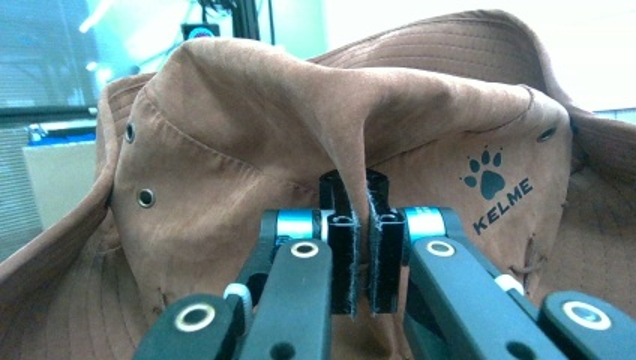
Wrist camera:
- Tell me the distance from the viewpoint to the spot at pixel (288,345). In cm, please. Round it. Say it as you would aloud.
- five centimetres
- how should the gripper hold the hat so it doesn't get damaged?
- pinch a fold of the fabric firmly but gently and lift slowly so it doesn't slip or stretch.
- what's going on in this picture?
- a robot gripper is pinching the fabric of a brown hat, with a bright, glassy room behind it.
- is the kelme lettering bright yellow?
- no, it's dark, nearly black
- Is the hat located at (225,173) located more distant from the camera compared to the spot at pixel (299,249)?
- yes
